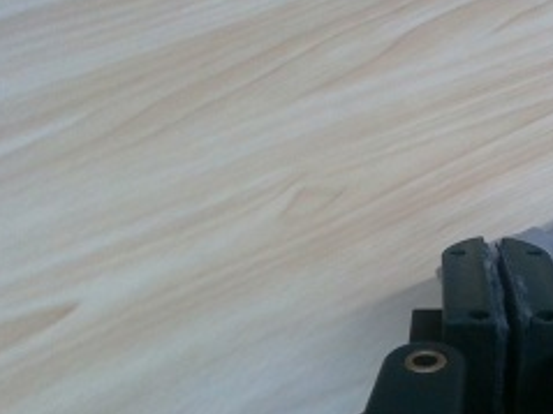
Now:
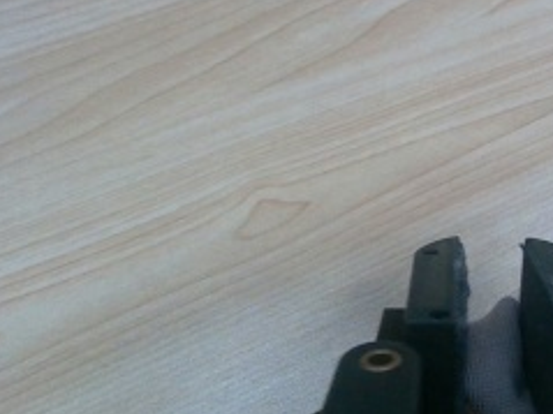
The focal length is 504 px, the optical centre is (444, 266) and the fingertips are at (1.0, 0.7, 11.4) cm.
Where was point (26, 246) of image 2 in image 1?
[100, 230]
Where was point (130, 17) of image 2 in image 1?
[183, 40]
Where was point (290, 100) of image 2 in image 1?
[323, 107]
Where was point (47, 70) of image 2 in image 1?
[112, 86]
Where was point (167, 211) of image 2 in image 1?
[220, 200]
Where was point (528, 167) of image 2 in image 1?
[535, 157]
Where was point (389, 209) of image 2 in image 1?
[414, 193]
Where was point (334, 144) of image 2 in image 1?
[363, 142]
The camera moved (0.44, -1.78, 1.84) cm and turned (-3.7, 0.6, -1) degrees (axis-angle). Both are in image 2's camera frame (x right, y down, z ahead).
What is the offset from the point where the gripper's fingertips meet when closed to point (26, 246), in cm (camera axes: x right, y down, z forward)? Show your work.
Match in image 1: (100, 230)
Lens distortion: small
Without the rotation = (100, 230) rotated by (3.7, -0.6, 1) degrees = (91, 191)
Disparity in x = 91 − 26 = 65 px
Pixels from centre = 91 − 444 = -353 px
Depth = (focal length × move right − pixels from centre × move ahead) ÷ disparity = (504 × 0.44 − (-353) × 1.84) ÷ 65 = (221.76 − (-649.52)) ÷ 65 = 871.28 ÷ 65 = 13.4 cm
Right of the camera = (x − centre x) × depth ÷ focal length = (26 − 444) × 13.4 ÷ 504 = -11.1 cm
Down from the camera = (y − centre y) × depth ÷ focal length = (246 − 266) × 13.4 ÷ 504 = -0.5 cm
From the fingertips = (right, down, depth) − fingertips = (-11.1, -0.5, 13.4) − (1.0, 0.7, 11.4) = (-12.1, -1.2, 2.0) cm
Would closing now pinch that exact spot? no
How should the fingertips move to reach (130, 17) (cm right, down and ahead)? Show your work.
Match in image 1: (183, 40)
Lens distortion: small
Without the rotation = (183, 40) rotated by (3.7, -0.6, 1) degrees = (172, -7)
Disparity in x = 172 − 130 = 42 px
Pixels from centre = 172 − 444 = -272 px
Depth = (focal length × move right − pixels from centre × move ahead) ÷ disparity = (504 × 0.44 − (-272) × 1.84) ÷ 42 = (221.76 − (-500.48)) ÷ 42 = 722.24 ÷ 42 = 17.2 cm
Right of the camera = (x − centre x) × depth ÷ focal length = (130 − 444) × 17.2 ÷ 504 = -10.7 cm
Down from the camera = (y − centre y) × depth ÷ focal length = (17 − 266) × 17.2 ÷ 504 = -8.5 cm
From the fingertips = (right, down, depth) − fingertips = (-10.7, -8.5, 17.2) − (1.0, 0.7, 11.4) = (-11.7, -9.2, 5.8) cm
Would closing now pinch that exact spot? no
